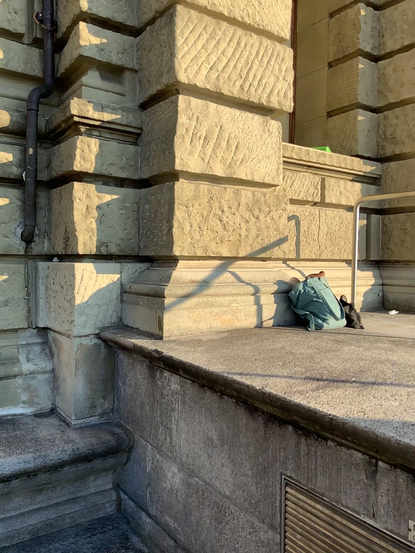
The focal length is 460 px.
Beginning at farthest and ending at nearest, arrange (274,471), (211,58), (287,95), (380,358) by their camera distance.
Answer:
(287,95) → (211,58) → (380,358) → (274,471)

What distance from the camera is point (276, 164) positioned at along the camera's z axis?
3152mm

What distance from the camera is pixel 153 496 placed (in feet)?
8.62

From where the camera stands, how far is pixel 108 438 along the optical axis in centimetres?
275

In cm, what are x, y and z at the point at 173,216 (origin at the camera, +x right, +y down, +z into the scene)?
(-20, -32, 271)

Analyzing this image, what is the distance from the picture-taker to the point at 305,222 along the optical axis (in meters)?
3.95

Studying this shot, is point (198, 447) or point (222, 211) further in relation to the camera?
point (222, 211)

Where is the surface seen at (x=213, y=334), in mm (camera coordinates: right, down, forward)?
(42, 367, 2613)

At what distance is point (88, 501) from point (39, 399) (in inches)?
28.6

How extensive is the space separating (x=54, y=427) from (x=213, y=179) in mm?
1817

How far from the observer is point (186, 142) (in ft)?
9.02

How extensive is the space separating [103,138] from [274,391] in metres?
2.03

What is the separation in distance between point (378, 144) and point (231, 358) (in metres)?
3.38

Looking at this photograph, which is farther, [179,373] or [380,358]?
[179,373]

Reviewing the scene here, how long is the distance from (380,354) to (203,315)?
1005 mm

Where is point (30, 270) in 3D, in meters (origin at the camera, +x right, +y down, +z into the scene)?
(-1.19, 0.00, 3.09)

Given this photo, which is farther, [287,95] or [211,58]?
[287,95]

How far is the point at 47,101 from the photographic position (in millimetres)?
3223

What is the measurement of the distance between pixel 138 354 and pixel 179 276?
1.66 feet

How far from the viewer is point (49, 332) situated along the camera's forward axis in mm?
3154

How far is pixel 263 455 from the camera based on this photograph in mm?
1819

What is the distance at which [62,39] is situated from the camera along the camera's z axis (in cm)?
314

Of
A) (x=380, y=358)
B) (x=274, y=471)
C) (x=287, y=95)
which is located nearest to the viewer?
(x=274, y=471)
